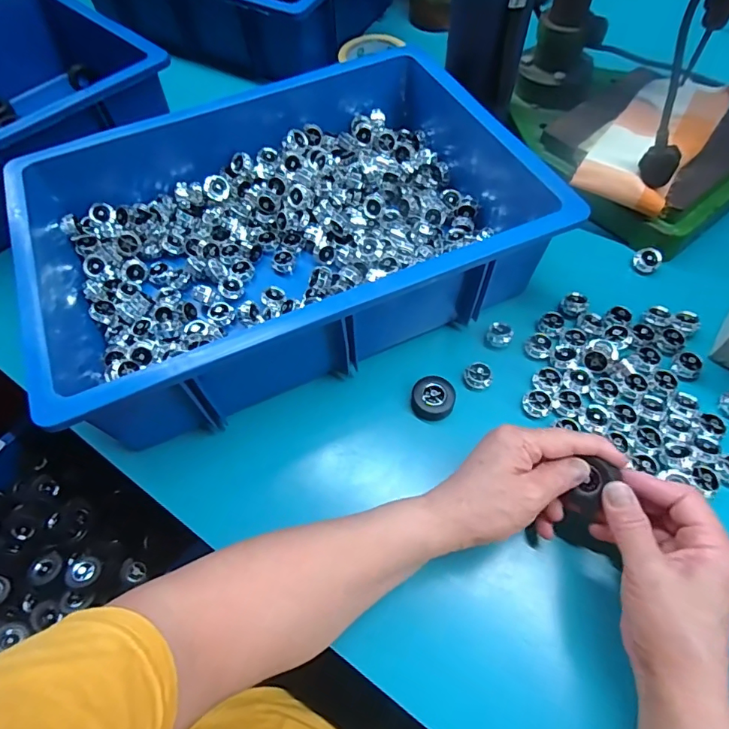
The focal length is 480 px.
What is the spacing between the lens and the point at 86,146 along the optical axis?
1.605 feet

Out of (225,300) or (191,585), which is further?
(225,300)

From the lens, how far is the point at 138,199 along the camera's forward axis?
536 mm

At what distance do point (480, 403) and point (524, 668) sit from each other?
7.87 inches

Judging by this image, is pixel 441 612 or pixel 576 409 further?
pixel 576 409

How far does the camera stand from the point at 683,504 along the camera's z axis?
0.305 metres

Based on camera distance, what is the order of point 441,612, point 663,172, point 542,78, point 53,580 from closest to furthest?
point 441,612 < point 663,172 < point 53,580 < point 542,78

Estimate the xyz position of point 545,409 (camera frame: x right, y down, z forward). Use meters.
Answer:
(0.156, 0.039, 0.413)

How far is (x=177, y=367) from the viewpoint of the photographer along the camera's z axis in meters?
0.327

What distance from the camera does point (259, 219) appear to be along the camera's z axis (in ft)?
1.705

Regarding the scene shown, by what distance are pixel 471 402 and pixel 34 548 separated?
0.545 m

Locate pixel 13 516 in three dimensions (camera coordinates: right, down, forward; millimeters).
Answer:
(-422, 183, 567)

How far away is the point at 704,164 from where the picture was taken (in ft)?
1.676

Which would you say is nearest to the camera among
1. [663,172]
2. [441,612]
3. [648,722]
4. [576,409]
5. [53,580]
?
[648,722]

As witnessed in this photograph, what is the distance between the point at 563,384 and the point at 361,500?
0.204 m

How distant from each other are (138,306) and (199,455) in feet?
0.547

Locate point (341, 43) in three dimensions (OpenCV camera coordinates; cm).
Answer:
(-3.5, -48.4, 72.2)

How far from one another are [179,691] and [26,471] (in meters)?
0.487

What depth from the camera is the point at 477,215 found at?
0.519 metres

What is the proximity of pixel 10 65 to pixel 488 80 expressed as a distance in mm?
1075

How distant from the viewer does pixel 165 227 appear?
1.711 feet

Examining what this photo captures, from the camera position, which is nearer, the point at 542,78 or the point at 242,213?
the point at 242,213

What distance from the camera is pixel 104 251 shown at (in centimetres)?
49.3
